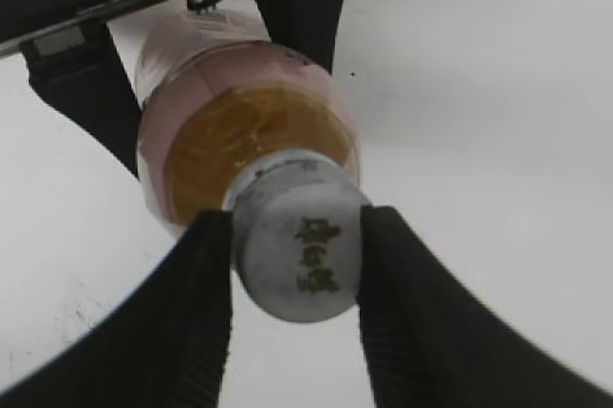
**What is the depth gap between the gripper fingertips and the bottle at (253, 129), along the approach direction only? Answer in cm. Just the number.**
2.7

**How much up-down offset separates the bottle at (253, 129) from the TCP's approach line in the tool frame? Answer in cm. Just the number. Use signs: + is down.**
-1.4

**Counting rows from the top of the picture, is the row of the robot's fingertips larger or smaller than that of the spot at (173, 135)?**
larger

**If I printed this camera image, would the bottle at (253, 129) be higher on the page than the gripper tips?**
yes

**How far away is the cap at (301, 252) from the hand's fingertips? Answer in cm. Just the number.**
1.2

